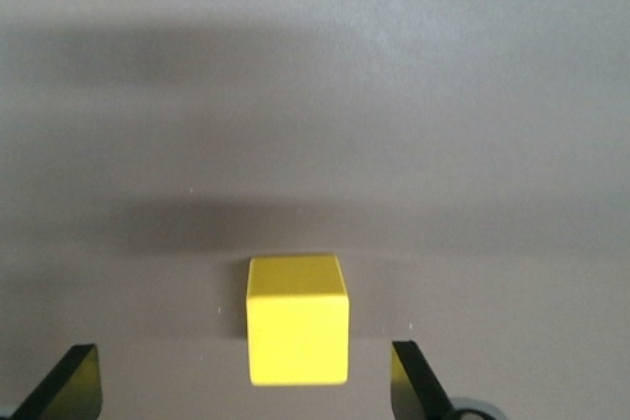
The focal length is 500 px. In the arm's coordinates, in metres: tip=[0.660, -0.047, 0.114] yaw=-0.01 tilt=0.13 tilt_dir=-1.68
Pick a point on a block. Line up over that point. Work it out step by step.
Block: pixel (300, 318)
Going straight down, the gripper lands at: (259, 227)
Gap right in the picture ≈ 0.021 m
Gap up in the picture ≈ -0.030 m
Picture right, in the arm's axes = (cos(yaw), sin(yaw)) = (cos(-0.01), sin(-0.01)) = (1.000, -0.010)
Picture up, in the arm's axes = (-sin(yaw), cos(yaw)) = (0.010, 1.000)
Move = gap right * picture right + gap up * picture up = 0.021 * (1.000, -0.010) + (-0.030) * (0.010, 1.000) = (0.021, -0.030) m
Target = tip + move = (0.660, -0.047) + (0.021, -0.030) = (0.681, -0.077) m
Length of the move = sqrt(0.021^2 + (-0.030)^2) = 0.037 m
Lined up before the move (within 0.02 m)? 0.037 >= 0.02, so no
